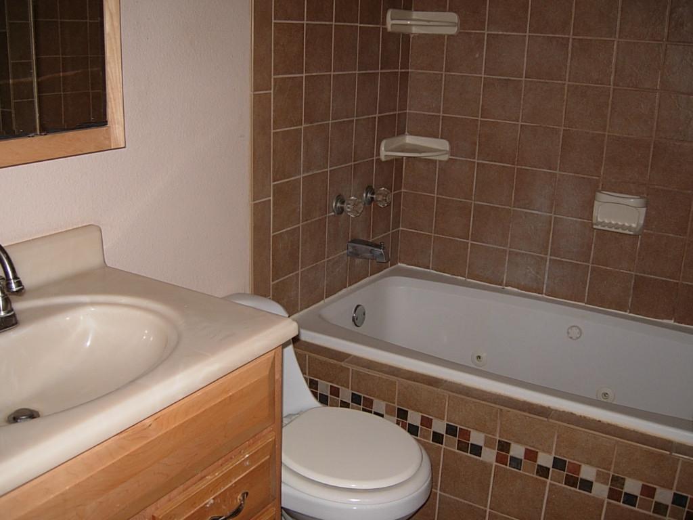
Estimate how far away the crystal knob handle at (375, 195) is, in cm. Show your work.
Opposite edges: (362, 196), (391, 196)
Physical size ≈ 10.6 cm
Apparent size = 391 − 362 = 29 px
Focal length ≈ 720 px
Distance = focal length × physical size ÷ apparent size = 720 × 10.6 ÷ 29 = 263.2 cm
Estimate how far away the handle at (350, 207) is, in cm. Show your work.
Opposite edges: (332, 204), (364, 208)
Physical size ≈ 10.9 cm
Apparent size = √((364 − 332)² + (208 − 204)²) = 32 px
Distance = focal length × physical size ÷ apparent size = 720 × 10.9 ÷ 32 = 245.2 cm
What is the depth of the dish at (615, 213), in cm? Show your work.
Opposite edges: (593, 209), (645, 217)
Physical size ≈ 17.8 cm
Apparent size = √((645 − 593)² + (217 − 209)²) = 53 px
Distance = focal length × physical size ÷ apparent size = 720 × 17.8 ÷ 53 = 241.8 cm
